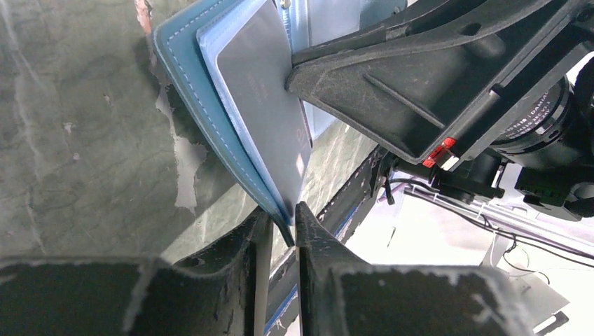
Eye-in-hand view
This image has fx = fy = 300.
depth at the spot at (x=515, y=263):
79.5 centimetres
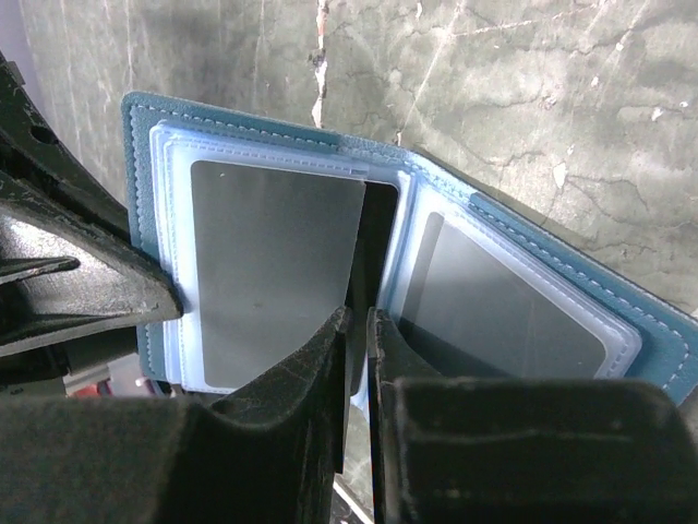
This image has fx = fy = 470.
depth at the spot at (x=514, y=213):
10.6 centimetres
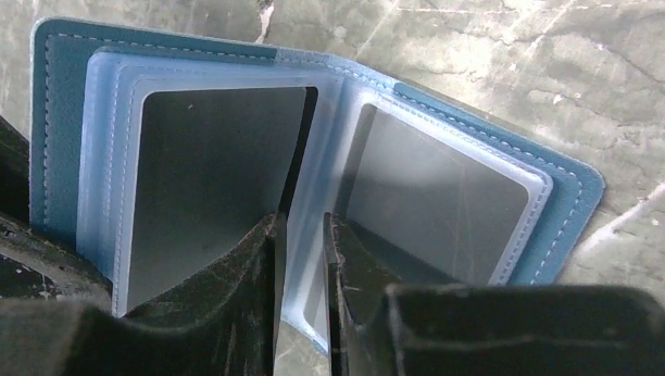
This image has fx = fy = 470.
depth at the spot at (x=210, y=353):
6.2 centimetres
